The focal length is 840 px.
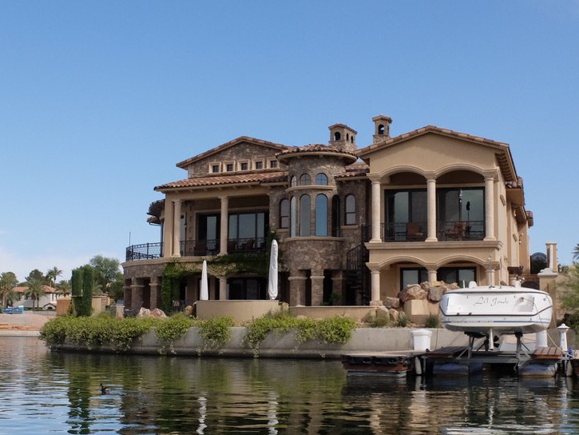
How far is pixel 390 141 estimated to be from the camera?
4538 centimetres

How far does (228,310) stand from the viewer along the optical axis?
43.1m

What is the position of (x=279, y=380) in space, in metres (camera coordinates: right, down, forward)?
(-0.33, 5.53, 28.58)

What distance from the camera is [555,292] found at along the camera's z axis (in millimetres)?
43054

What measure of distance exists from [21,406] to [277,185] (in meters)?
30.9

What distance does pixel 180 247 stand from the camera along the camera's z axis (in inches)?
2187

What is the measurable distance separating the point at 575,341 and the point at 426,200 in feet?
40.8

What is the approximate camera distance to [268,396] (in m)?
23.4

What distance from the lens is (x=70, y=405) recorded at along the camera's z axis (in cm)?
2161

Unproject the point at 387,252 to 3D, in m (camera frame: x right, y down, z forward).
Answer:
(5.29, 1.87, 45.31)

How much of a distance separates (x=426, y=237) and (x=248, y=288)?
12.4 meters

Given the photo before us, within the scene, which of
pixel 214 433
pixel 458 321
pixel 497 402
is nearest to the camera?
pixel 214 433

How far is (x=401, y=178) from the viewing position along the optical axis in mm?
47678

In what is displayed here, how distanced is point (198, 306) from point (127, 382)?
1671cm

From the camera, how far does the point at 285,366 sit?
3502 cm

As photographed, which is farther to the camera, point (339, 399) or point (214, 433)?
point (339, 399)

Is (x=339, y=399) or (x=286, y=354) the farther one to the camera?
(x=286, y=354)

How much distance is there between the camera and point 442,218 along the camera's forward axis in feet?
154

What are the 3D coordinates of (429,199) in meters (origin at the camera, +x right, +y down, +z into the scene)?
(7.45, -0.96, 44.83)

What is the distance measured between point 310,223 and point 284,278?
514 cm

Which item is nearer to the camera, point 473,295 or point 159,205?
point 473,295

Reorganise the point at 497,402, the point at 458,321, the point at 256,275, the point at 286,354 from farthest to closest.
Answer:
the point at 256,275, the point at 286,354, the point at 458,321, the point at 497,402

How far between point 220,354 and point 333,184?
12710 millimetres
